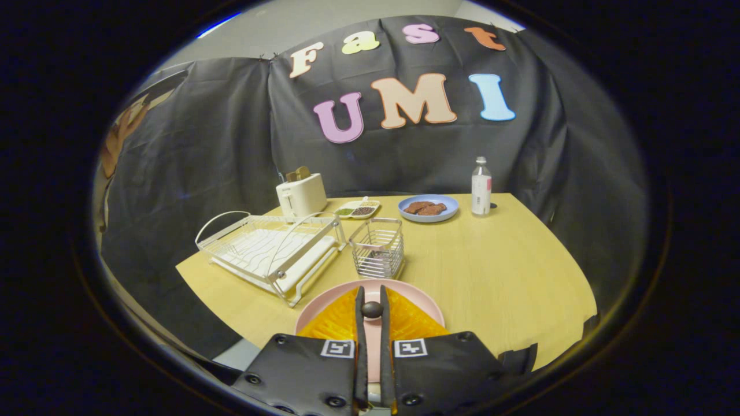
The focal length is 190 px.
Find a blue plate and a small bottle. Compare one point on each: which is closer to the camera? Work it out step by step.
Blue plate: pixel (435, 198), depth ≈ 65.5 cm
Small bottle: pixel (481, 175), depth ≈ 46.3 cm
Depths: 46.3 < 65.5
Closer to the camera: small bottle
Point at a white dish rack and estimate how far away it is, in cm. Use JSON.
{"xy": [268, 243], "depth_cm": 52.8}
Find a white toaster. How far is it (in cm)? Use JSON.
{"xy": [302, 194], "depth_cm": 65.1}
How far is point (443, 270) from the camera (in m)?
0.354
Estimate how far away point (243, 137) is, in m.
0.890
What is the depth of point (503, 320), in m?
0.201
